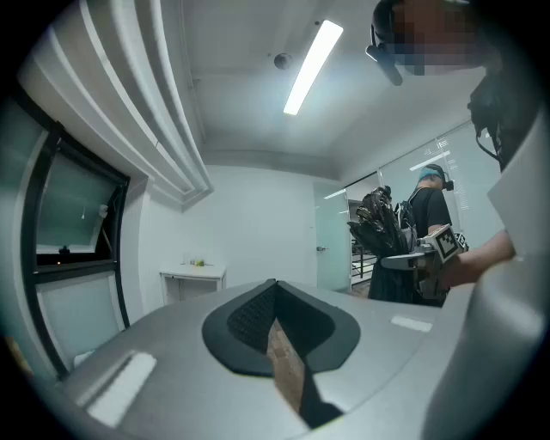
How much distance separates the camera from pixel x=341, y=128?
A) 7 ft
B) 3 ft
C) 15 ft
A
What is the direct line distance between pixel x=334, y=136 and pixel x=300, y=122? A rough figure will do.
3 ft
How far is pixel x=334, y=136 from me, looking through this camera?
A) 8 ft
B) 31 ft
C) 19 ft
D) 12 ft
A
